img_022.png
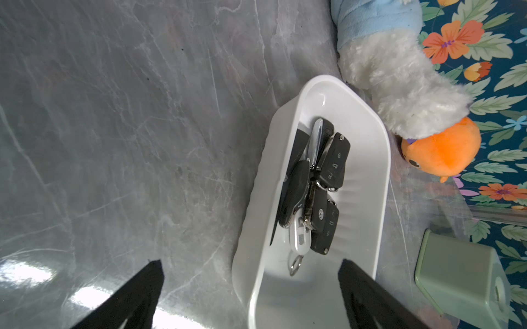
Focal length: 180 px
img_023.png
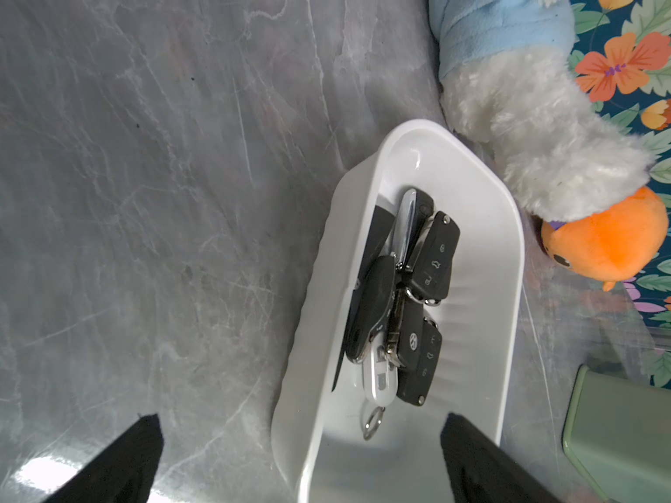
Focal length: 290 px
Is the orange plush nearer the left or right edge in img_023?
Right
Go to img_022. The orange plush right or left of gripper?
Right
